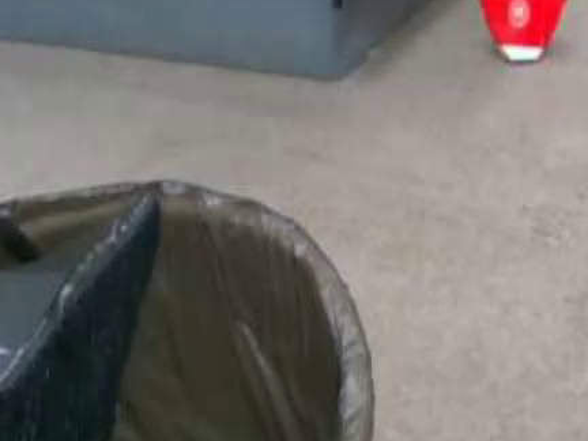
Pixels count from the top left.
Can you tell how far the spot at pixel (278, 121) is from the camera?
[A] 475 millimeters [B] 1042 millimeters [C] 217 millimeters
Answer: B
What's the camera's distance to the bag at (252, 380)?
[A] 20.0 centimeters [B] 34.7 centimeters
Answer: B
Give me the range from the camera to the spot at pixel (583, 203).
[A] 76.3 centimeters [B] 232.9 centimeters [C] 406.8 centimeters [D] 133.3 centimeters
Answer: A
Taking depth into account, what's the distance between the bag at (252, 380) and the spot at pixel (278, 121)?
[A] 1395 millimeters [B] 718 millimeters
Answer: B
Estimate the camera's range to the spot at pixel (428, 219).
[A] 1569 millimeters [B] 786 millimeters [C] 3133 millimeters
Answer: B
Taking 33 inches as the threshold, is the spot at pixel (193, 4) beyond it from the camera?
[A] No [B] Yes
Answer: B
